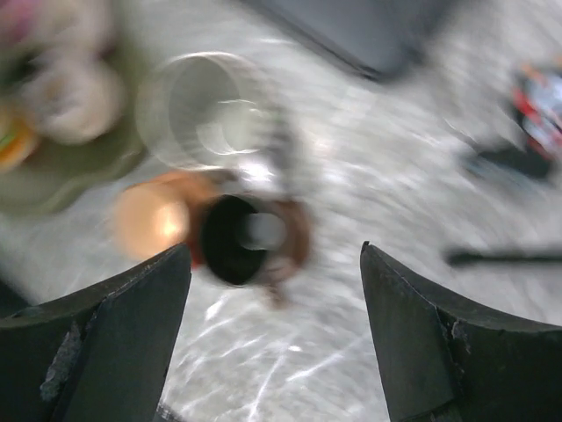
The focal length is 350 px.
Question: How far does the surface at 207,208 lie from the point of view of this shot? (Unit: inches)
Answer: 10 in.

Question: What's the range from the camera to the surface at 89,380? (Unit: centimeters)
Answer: 7 cm.

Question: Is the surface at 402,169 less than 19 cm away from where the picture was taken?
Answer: No.

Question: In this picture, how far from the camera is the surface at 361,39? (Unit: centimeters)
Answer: 31 cm.

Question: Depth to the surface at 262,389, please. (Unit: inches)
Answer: 13 in.

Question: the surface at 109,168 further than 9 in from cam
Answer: Yes.

